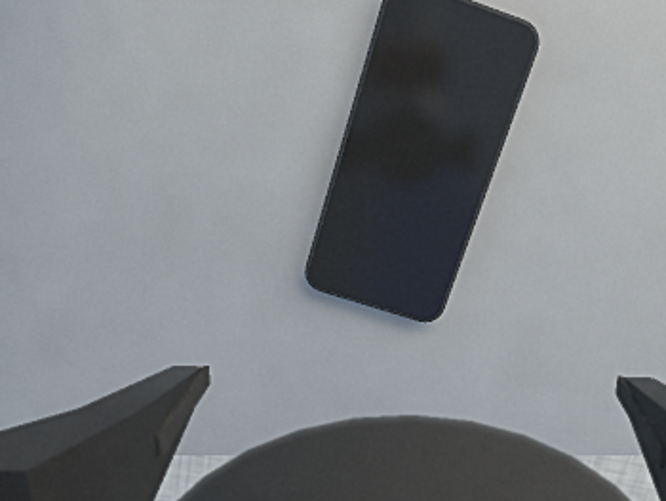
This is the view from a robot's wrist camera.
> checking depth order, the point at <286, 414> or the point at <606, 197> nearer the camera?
The point at <606, 197>.
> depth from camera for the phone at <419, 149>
293 millimeters.
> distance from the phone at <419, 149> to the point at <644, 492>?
220 millimeters.
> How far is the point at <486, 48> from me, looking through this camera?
280 millimeters.
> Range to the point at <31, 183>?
326 millimeters.
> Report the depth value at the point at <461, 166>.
293 millimeters.
